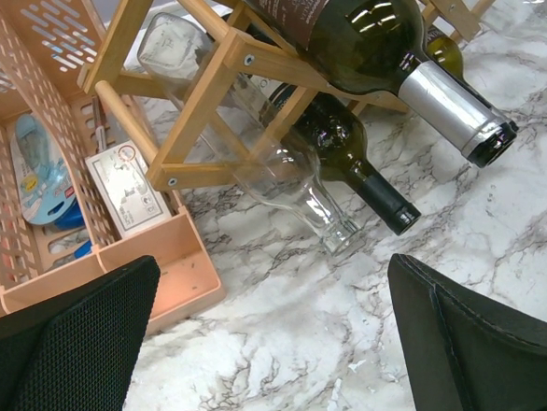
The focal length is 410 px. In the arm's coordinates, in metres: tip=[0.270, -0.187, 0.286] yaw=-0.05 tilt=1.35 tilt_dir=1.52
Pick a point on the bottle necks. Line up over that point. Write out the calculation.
Bottle necks: at (383, 198)
Going straight down, the gripper lands at: (280, 360)
Offset right in the picture ≈ 0.093 m
Offset up in the picture ≈ 0.128 m
Picture right, in the arm's axes = (cos(yaw), sin(yaw)) = (cos(-0.05), sin(-0.05)) = (0.999, -0.050)
Picture up, in the arm's axes = (-sin(yaw), cos(yaw)) = (0.050, 0.999)
Move = offset right × picture right + offset up × picture up = 0.093 × (0.999, -0.050) + 0.128 × (0.050, 0.999) = (0.099, 0.123) m
Goal = tip + move = (0.270, -0.187) + (0.099, 0.123) = (0.369, -0.064) m
Distance to move = √(0.099² + 0.123²) = 0.158 m
Already lined up (within 0.02 m)? 0.158 ≥ 0.02, so no
